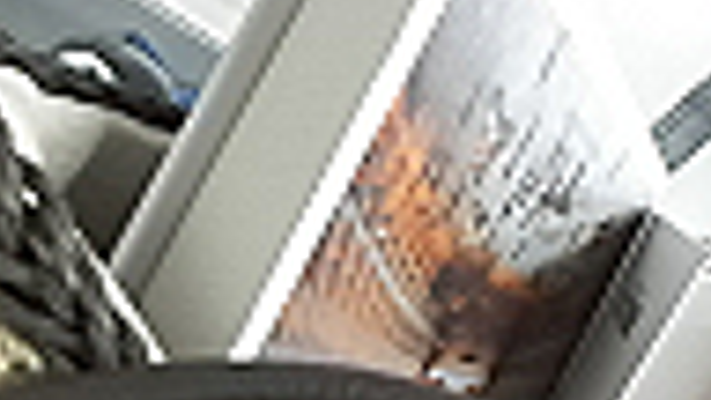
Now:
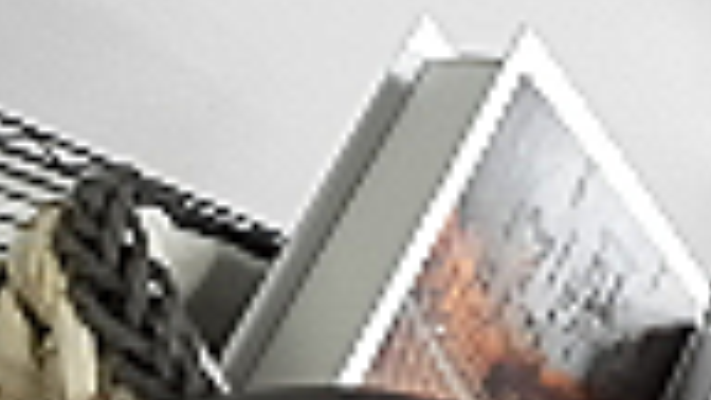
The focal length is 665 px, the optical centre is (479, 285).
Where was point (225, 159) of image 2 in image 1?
out of view
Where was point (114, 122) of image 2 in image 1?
out of view
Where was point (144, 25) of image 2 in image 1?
out of view
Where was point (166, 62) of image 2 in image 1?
out of view
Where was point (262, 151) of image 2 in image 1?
out of view
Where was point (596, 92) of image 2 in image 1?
out of view
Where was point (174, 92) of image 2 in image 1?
out of view
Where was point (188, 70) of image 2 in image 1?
out of view
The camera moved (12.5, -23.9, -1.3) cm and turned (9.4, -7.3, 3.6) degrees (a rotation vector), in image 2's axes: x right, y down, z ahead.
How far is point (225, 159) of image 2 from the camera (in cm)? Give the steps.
In image 1: out of view, so can't triangulate
Depth by eye ≈ 65.7 cm
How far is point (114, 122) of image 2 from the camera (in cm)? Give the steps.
In image 1: out of view, so can't triangulate
Depth by eye ≈ 57.2 cm
